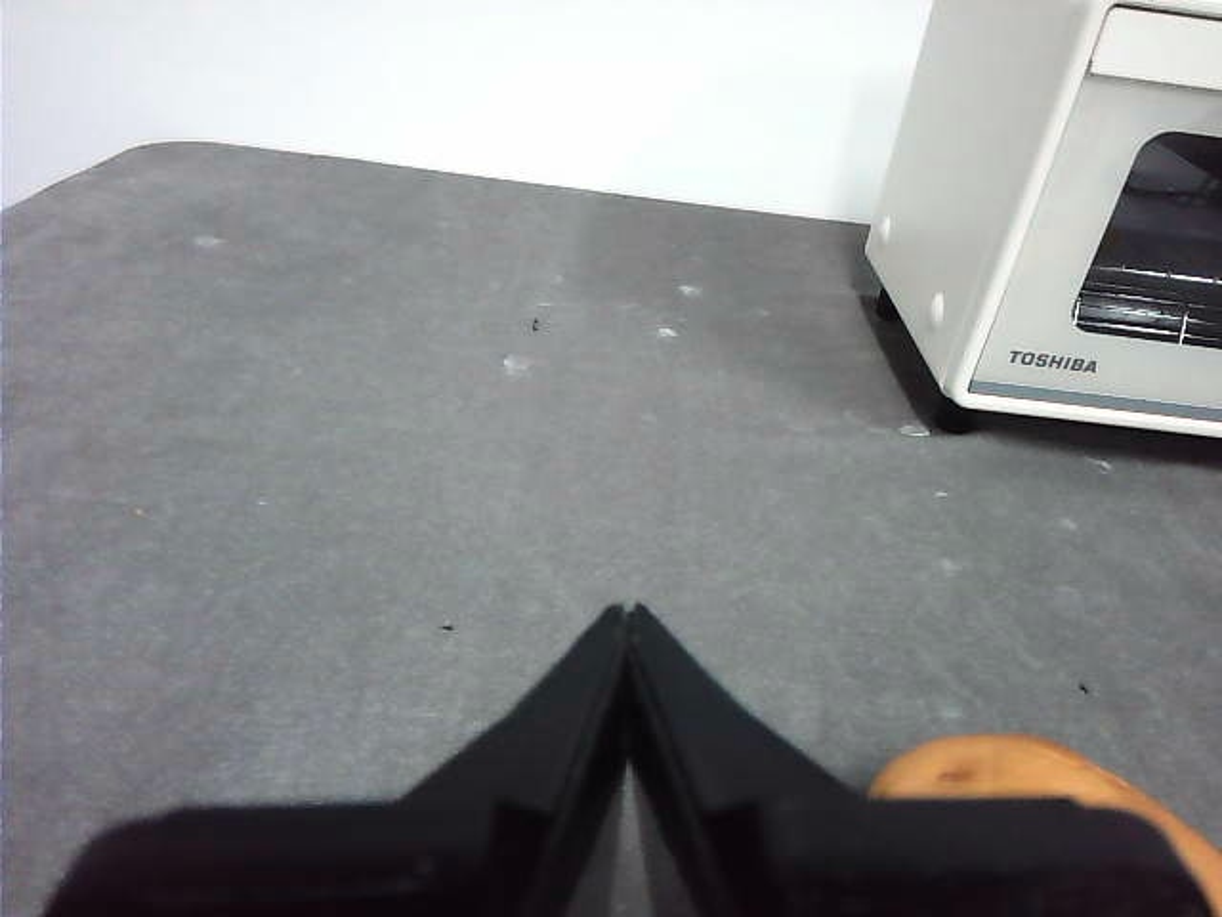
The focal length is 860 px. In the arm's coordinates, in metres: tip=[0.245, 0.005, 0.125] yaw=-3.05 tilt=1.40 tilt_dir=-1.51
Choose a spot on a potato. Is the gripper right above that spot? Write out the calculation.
Potato: pixel (1011, 776)
Going straight down, the gripper lands: below the image
Offset right in the image ~ 0.101 m
Offset up in the image ~ 0.050 m
Image right, in the arm's axes = (cos(yaw), sin(yaw)) = (cos(-3.05), sin(-3.05)) = (-0.996, -0.091)
Image up, in the arm's axes = (-sin(yaw), cos(yaw)) = (0.091, -0.996)
Move = offset right * image right + offset up * image up = 0.101 * (-0.996, -0.091) + 0.050 * (0.091, -0.996) = (-0.096, -0.059) m
Goal = tip + move = (0.245, 0.005) + (-0.096, -0.059) = (0.149, -0.054) m
Length of the move = sqrt((-0.096)**2 + (-0.059)**2) = 0.113 m
Lined up (within 0.02 m)? 0.113 >= 0.02, so no
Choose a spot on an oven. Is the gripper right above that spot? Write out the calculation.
Oven: pixel (1070, 211)
Going straight down, the gripper lands: below the image
Offset right in the image ~ 0.184 m
Offset up in the image ~ 0.271 m
Image right, in the arm's axes = (cos(yaw), sin(yaw)) = (cos(-3.05), sin(-3.05)) = (-0.996, -0.091)
Image up, in the arm's axes = (-sin(yaw), cos(yaw)) = (0.091, -0.996)
Move = offset right * image right + offset up * image up = 0.184 * (-0.996, -0.091) + 0.271 * (0.091, -0.996) = (-0.159, -0.287) m
Goal = tip + move = (0.245, 0.005) + (-0.159, -0.287) = (0.086, -0.282) m
Length of the move = sqrt((-0.159)**2 + (-0.287)**2) = 0.328 m
Lined up (within 0.02 m)? 0.328 >= 0.02, so no
